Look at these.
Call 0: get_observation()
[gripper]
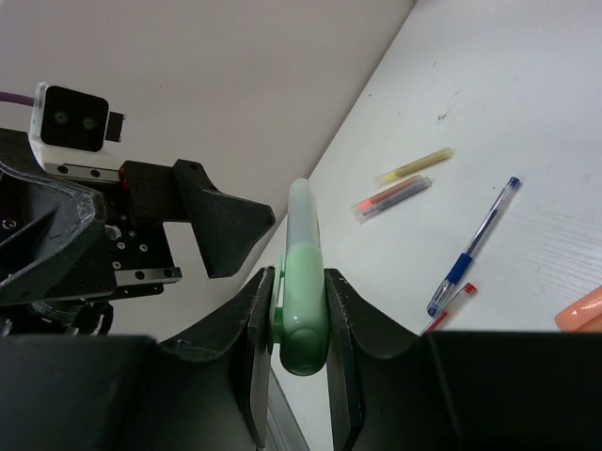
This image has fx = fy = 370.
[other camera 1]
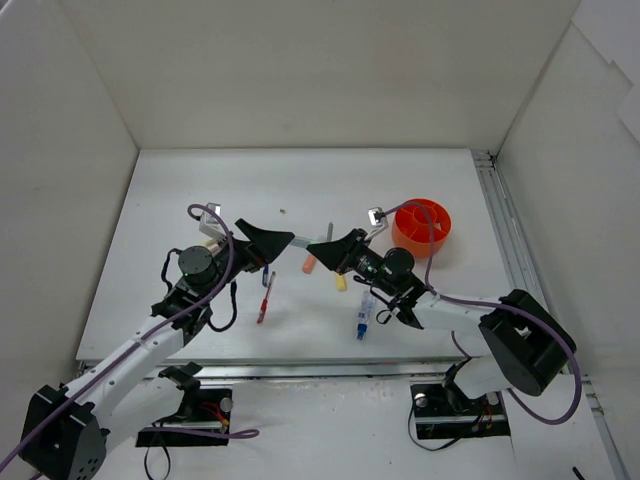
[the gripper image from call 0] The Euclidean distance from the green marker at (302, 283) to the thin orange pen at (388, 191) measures 15 in.
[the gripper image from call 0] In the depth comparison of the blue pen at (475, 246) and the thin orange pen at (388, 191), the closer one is the blue pen.
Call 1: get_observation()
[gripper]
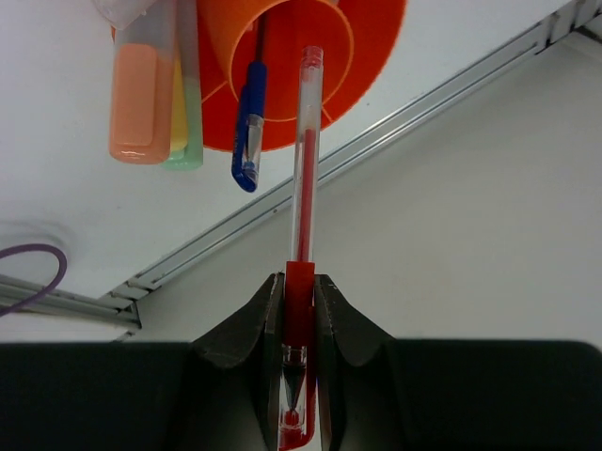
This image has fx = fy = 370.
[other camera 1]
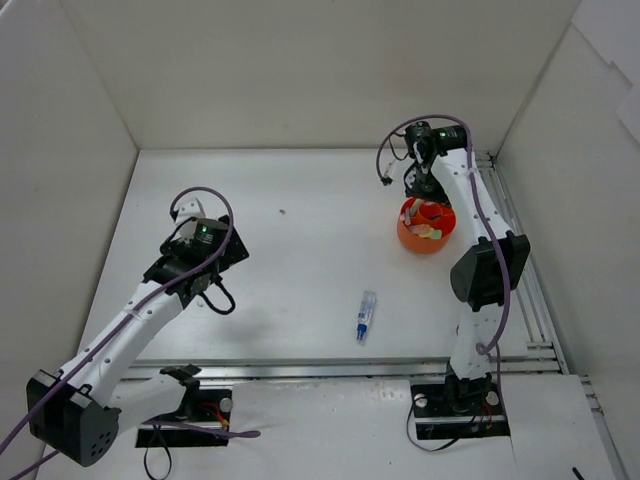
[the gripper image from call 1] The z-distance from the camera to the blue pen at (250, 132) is 7 in.
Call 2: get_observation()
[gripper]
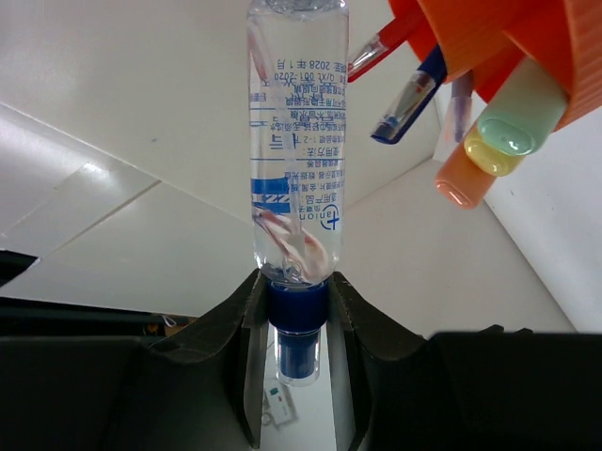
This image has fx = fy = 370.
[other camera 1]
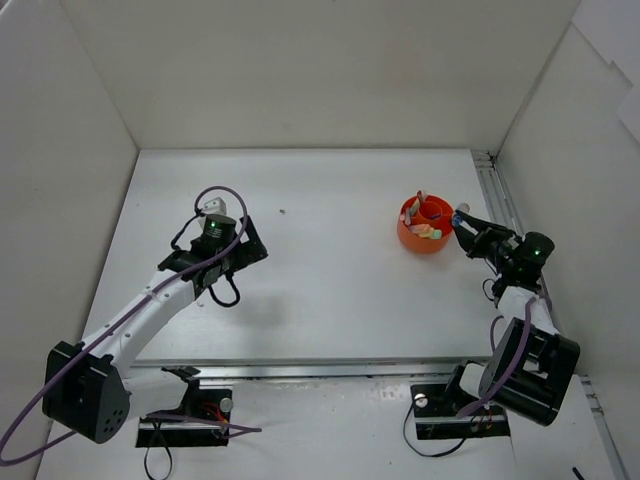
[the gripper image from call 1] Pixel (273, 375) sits 3 in from the camera.
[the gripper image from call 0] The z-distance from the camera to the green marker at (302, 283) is 5 in.
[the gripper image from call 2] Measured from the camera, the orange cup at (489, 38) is 6 in away.
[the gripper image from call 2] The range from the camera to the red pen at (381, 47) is 8 in.
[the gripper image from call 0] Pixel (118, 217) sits 10 in from the camera.
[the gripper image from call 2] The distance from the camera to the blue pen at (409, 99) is 6 in.
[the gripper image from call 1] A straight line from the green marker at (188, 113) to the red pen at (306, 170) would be 3 in long.
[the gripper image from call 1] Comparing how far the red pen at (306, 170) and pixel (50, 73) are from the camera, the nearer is the red pen at (306, 170).
